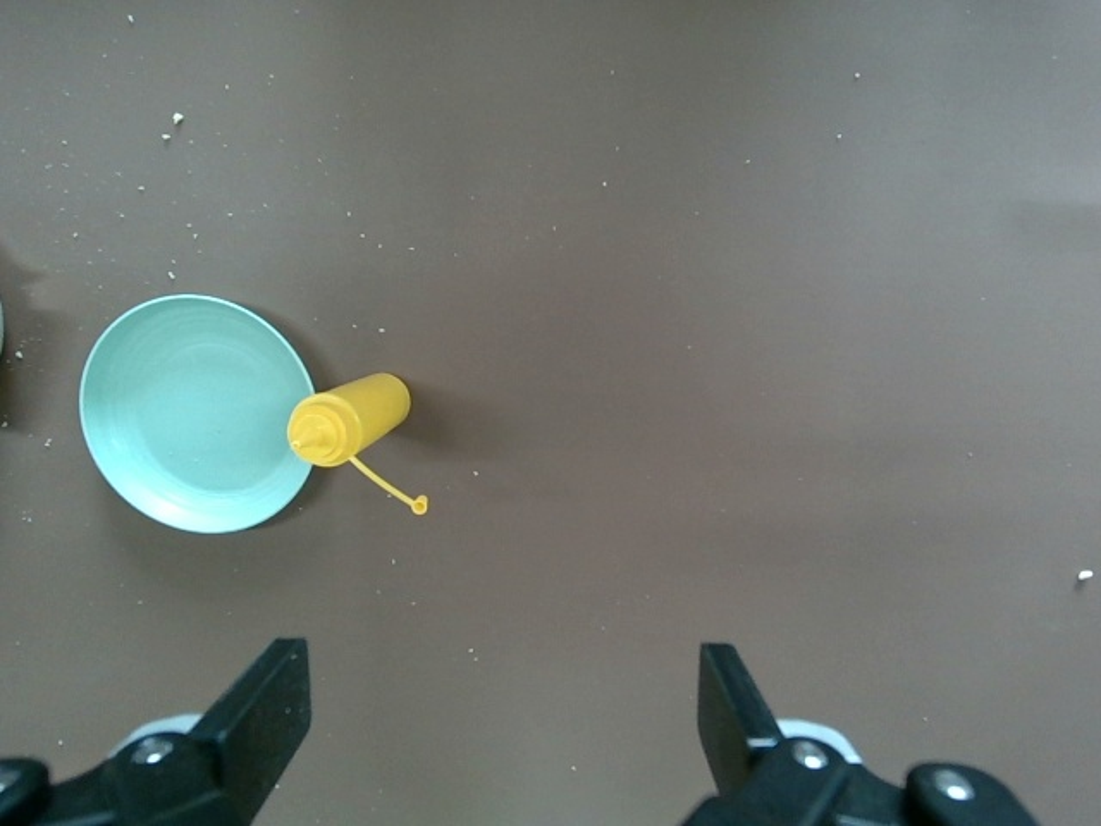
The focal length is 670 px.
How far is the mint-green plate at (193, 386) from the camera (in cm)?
56.4
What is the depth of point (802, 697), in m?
0.605
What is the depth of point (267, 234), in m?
0.539
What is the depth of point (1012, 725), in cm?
60.7
